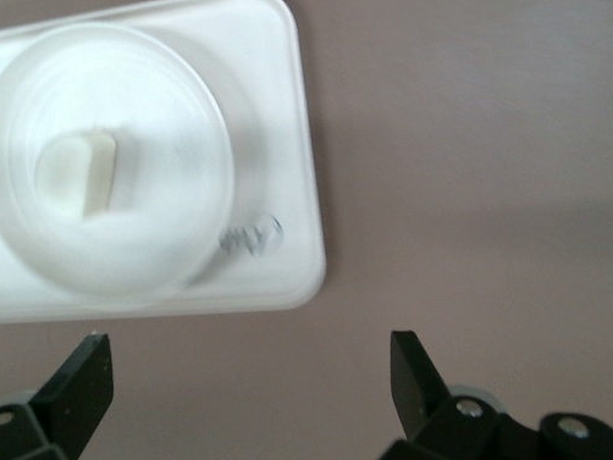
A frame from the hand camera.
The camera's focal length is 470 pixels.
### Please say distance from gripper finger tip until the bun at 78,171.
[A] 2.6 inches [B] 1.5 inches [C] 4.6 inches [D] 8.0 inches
D

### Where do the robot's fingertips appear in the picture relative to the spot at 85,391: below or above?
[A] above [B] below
A

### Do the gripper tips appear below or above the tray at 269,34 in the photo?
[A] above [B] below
B

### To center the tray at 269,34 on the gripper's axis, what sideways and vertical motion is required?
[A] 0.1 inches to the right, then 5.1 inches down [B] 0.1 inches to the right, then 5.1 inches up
B

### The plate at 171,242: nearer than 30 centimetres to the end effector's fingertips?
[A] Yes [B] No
A

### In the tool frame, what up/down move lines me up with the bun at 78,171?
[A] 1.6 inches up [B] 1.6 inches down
A

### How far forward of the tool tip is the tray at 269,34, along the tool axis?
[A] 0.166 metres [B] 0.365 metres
A

